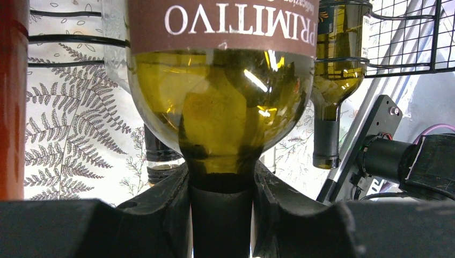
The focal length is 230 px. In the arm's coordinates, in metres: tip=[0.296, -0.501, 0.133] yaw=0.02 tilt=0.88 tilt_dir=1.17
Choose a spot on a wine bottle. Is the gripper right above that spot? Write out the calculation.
Wine bottle: at (343, 28)
Where the gripper would land: (180, 140)
Offset right in the picture ≈ 0.143 m
Offset up in the picture ≈ 0.113 m
Picture right, in the arm's axes = (cos(yaw), sin(yaw)) = (cos(0.02), sin(0.02)) = (1.000, 0.020)
Picture up, in the arm's axes = (-sin(yaw), cos(yaw)) = (-0.020, 1.000)
Move = offset right * picture right + offset up * picture up = 0.143 * (1.000, 0.020) + 0.113 * (-0.020, 1.000) = (0.141, 0.116) m
New position = tip + move = (0.296, -0.501) + (0.141, 0.116) = (0.437, -0.385) m
Length of the move = sqrt(0.141^2 + 0.116^2) = 0.183 m
Lined up (within 0.02 m)? 0.183 >= 0.02, so no
